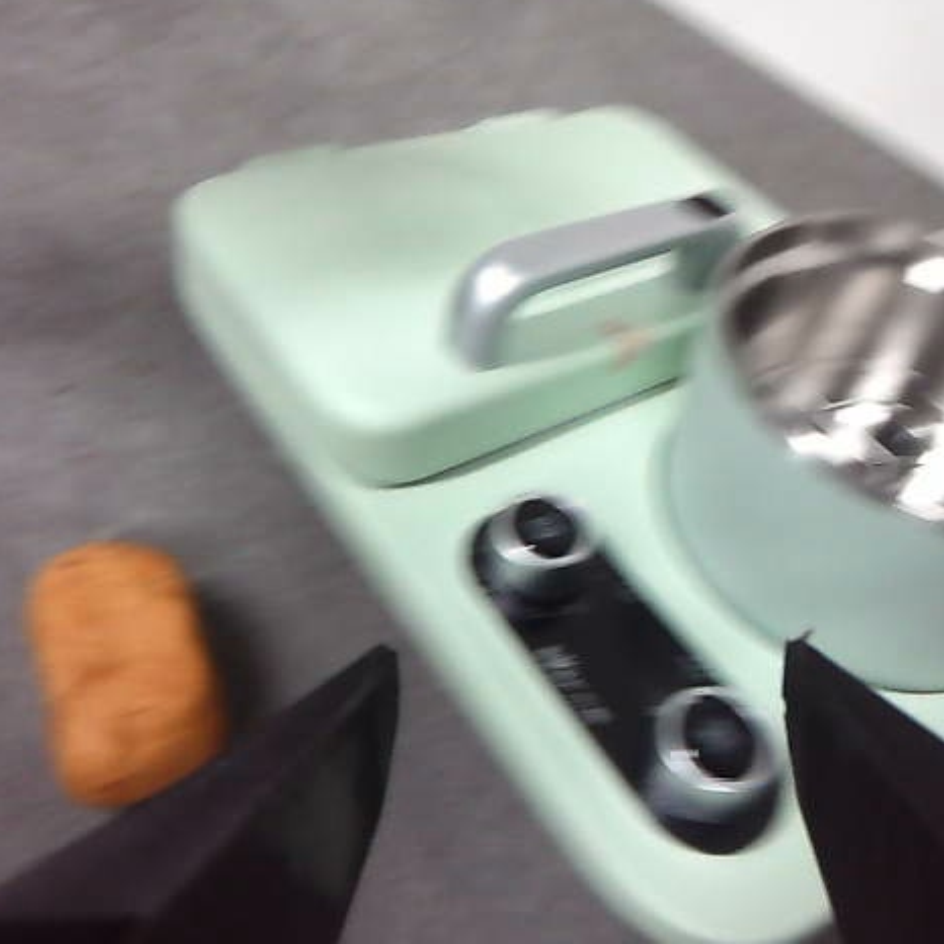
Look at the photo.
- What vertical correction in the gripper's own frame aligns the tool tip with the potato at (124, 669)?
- Down 8.8 cm
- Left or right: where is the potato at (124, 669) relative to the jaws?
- Left
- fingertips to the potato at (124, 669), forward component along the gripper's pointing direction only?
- 13.1 cm
